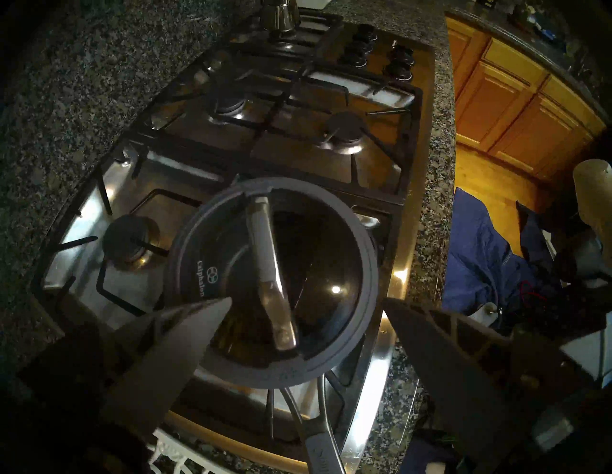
What is the distance between the surface at [388, 237] and the surface at [341, 367], measured point to point? [millimetres]
The vector from the surface at [388, 237] to the surface at [341, 367] has a length of 159 mm.
I'm wondering how far the surface at [395, 222] is from the surface at [421, 454]. [millimetres]
distance from the surface at [421, 454] to the surface at [395, 222] is roughly 1113 mm
Work out how much farther the surface at [421, 454] lies from the camera than the surface at [109, 306] does. [millimetres]
The depth of the surface at [421, 454] exceeds that of the surface at [109, 306] by 522 mm.
Are the camera and the surface at [395, 222] separated by more than 140 mm? (Y/N)
Y
How far from the camera would you say the surface at [388, 237] is? [millimetres]
From where the picture was taken, the surface at [388, 237] is about 283 mm away.
depth of the surface at [341, 367]
[millimetres]
The surface at [341, 367] sits 234 mm from the camera.
Depth of the surface at [156, 65] from the viewer? [millimetres]
The camera depth at the surface at [156, 65] is 408 mm.
